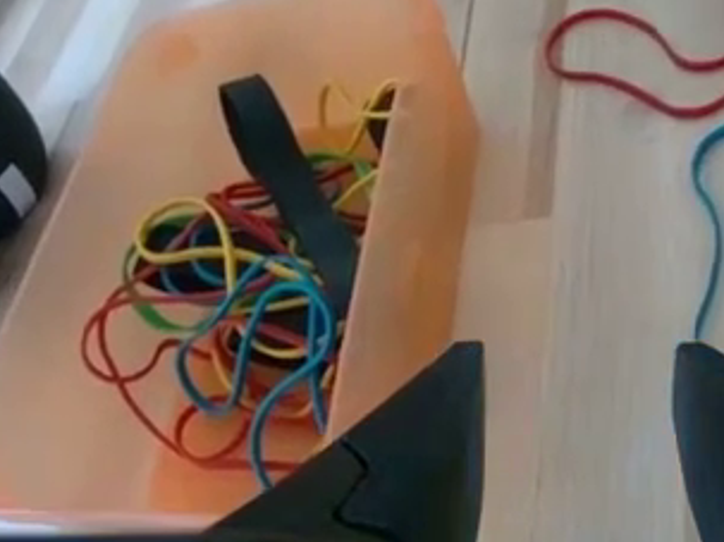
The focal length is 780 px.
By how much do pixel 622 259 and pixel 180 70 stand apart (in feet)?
0.62

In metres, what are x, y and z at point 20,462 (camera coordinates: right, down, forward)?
(-0.103, 0.058, 0.264)

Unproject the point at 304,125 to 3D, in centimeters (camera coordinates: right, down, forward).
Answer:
(-2.3, -6.2, 33.6)

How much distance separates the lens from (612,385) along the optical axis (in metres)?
0.22

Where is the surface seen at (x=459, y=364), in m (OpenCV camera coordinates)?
(0.012, 0.012, 0.097)

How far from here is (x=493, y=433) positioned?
0.23 m

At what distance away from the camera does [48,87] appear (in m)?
0.47

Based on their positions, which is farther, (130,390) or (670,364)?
(130,390)

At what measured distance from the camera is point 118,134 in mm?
301

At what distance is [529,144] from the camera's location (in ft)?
0.92

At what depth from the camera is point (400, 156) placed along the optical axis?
8.89 inches

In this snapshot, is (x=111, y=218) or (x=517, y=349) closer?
(x=517, y=349)

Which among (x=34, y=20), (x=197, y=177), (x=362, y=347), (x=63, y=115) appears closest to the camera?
(x=362, y=347)

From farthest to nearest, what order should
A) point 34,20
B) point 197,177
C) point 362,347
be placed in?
point 34,20
point 197,177
point 362,347

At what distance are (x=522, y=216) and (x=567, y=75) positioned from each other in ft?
0.21

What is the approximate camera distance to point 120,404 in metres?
0.30

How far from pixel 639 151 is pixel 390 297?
10.7 centimetres

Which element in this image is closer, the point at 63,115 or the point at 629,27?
the point at 629,27

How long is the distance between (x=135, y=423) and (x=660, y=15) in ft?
0.81

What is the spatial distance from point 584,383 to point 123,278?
165mm

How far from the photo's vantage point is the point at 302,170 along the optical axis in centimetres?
29.9

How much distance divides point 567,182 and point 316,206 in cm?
9.2

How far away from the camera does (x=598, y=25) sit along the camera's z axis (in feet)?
0.95
